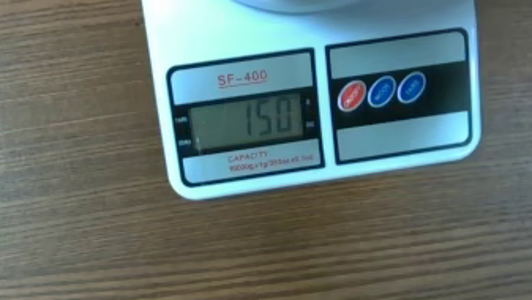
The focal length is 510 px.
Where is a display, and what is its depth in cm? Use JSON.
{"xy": [251, 120], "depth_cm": 23.7}
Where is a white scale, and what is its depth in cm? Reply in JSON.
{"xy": [308, 97], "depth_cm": 23.7}
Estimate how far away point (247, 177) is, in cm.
24.1
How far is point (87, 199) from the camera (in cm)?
25.4
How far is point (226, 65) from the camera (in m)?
0.232
